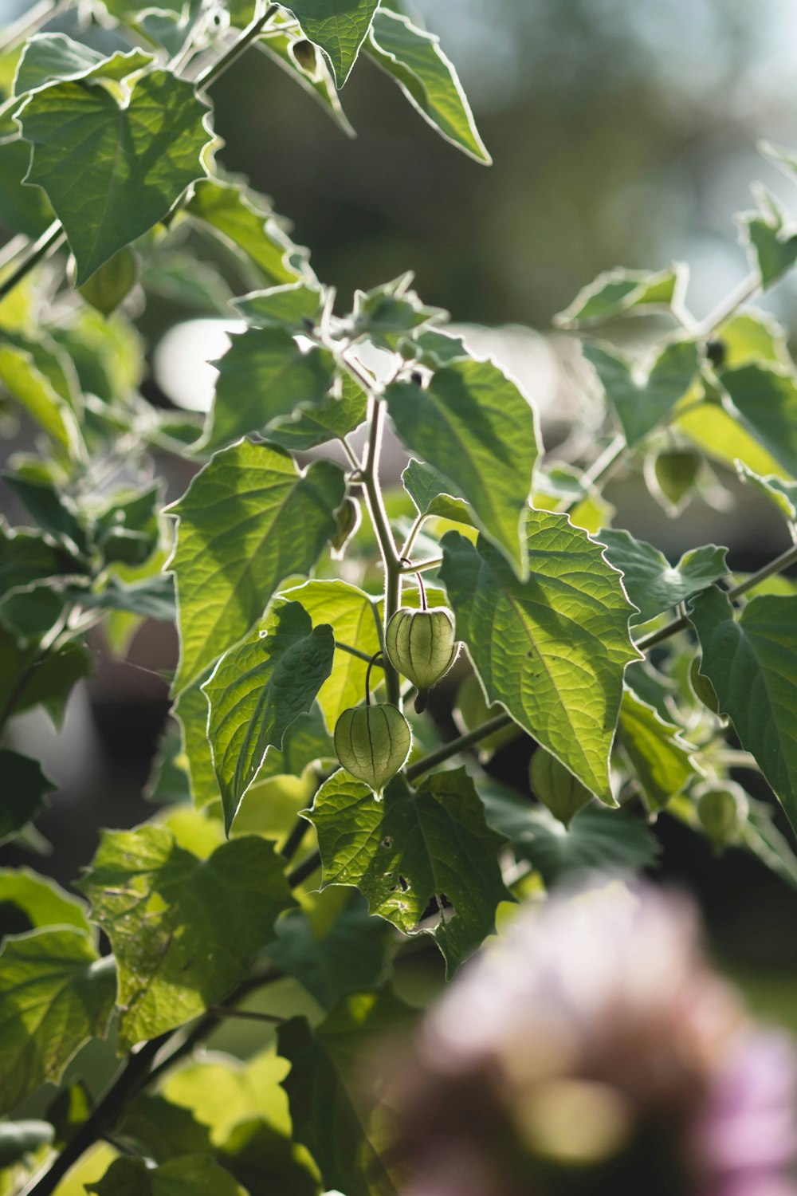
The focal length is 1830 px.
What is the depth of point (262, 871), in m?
0.69
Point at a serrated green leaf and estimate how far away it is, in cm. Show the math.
Location: (547, 640)
Edges: (483, 540), (614, 803)
Apparent size = √((614 − 483)² + (803 − 540)²) = 294 px
Real size ≈ 9.6 cm
Depth = focal length × real size ÷ apparent size = 1830 × 9.6 ÷ 294 = 59.8 cm
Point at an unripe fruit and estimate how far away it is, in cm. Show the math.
Location: (421, 646)
Edges: (419, 610), (423, 707)
Apparent size = √((423 − 419)² + (707 − 610)²) = 97 px
Real size ≈ 3.1 cm
Depth = focal length × real size ÷ apparent size = 1830 × 3.1 ÷ 97 = 58.5 cm
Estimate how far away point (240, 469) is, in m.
0.60
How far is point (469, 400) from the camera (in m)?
0.55
